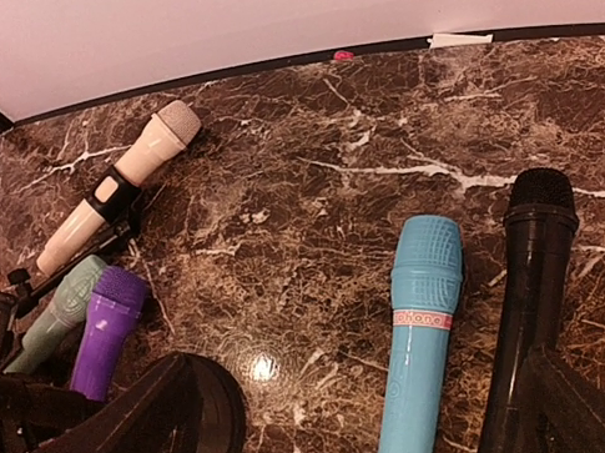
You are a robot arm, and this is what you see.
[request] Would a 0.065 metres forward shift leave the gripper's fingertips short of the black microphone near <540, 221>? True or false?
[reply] True
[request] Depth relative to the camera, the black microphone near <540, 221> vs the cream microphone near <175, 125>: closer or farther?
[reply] Closer
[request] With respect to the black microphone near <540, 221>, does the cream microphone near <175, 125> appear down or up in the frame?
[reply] Up
